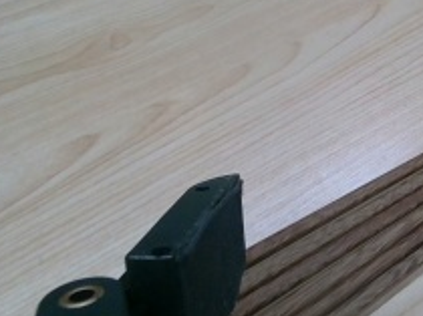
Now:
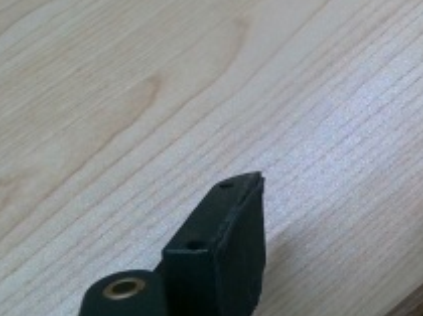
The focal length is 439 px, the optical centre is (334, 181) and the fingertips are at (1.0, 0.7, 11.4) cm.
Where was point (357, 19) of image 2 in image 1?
[363, 48]
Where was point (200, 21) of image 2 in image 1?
[273, 40]
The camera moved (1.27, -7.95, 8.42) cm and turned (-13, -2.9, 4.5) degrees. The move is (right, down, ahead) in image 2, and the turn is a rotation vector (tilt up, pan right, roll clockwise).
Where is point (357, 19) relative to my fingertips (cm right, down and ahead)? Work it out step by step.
In image 1: (363, 48)
Lens distortion: small
Corrected for the turn = (363, 48) rotated by (13, 2.9, -4.5) degrees = (374, -75)
Shift in y = -75 - 19 = -94 px
Pixels from centre = -75 - 181 = -256 px
Depth = (focal length × move down - pixels from centre × move ahead) / shift = (439 × (-7.95) - (-256) × 8.42) / (-94) = (-3490.05 - (-2155.52)) / (-94) = -1334.53 / (-94) = 14.2 cm
Right of the camera = (x - centre x) × depth / focal length = (357 - 334) × 14.2 / 439 = 0.7 cm
Down from the camera = (y - centre y) × depth / focal length = (19 - 181) × 14.2 / 439 = -5.2 cm
Offset = (right, down, depth) - fingertips = (0.7, -5.2, 14.2) - (1.0, 0.7, 11.4) = (-0.3, -5.9, 2.8) cm
Between the fingers? no
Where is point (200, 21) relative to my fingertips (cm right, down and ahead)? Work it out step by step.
In image 1: (273, 40)
Lens distortion: small
Corrected for the turn = (273, 40) rotated by (13, 2.9, -4.5) degrees = (274, -74)
Shift in y = -74 - 21 = -95 px
Pixels from centre = -74 - 181 = -255 px
Depth = (focal length × move down - pixels from centre × move ahead) / shift = (439 × (-7.95) - (-255) × 8.42) / (-95) = (-3490.05 - (-2147.1)) / (-95) = -1342.95 / (-95) = 14.1 cm
Right of the camera = (x - centre x) × depth / focal length = (200 - 334) × 14.1 / 439 = -4.3 cm
Down from the camera = (y - centre y) × depth / focal length = (21 - 181) × 14.1 / 439 = -5.1 cm
Offset = (right, down, depth) - fingertips = (-4.3, -5.1, 14.1) - (1.0, 0.7, 11.4) = (-5.3, -5.8, 2.7) cm
Between the fingers? no
